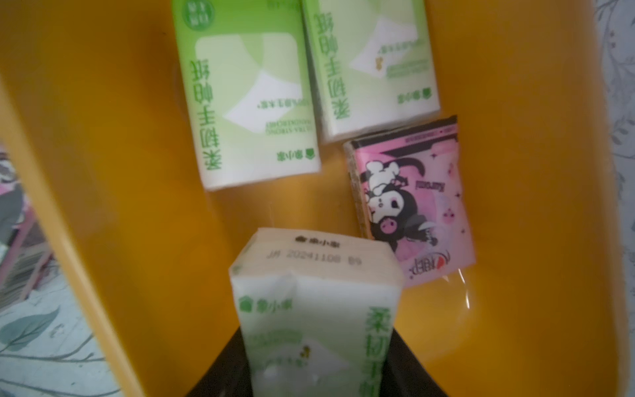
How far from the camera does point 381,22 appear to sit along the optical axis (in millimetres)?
94

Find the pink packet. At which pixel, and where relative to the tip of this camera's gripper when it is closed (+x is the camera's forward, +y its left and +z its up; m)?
[412, 206], offset (0.010, -0.046, 0.046)

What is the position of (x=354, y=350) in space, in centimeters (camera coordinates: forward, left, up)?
(6.4, -1.2, -4.2)

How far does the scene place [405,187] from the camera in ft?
0.340

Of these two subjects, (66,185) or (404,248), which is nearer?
(66,185)

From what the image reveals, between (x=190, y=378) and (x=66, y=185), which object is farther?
(x=190, y=378)

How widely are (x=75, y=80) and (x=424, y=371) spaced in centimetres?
13.3

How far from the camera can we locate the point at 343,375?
2.63 inches

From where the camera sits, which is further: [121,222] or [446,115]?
[446,115]

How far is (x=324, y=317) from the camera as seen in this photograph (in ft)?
0.201

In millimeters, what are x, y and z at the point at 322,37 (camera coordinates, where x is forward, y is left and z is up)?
(92, -3, 61)

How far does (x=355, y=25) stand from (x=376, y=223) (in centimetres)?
8.1

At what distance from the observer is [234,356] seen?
68mm

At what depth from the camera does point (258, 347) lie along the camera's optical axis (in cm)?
6.4

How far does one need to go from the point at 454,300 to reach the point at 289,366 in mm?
128

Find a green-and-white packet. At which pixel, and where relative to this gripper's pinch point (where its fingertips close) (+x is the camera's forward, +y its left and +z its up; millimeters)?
(309, 303), offset (-35, 2, 23)

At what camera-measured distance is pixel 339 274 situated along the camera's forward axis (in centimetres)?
6.0

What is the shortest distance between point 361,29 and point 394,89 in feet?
0.088

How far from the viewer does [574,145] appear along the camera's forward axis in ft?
0.266
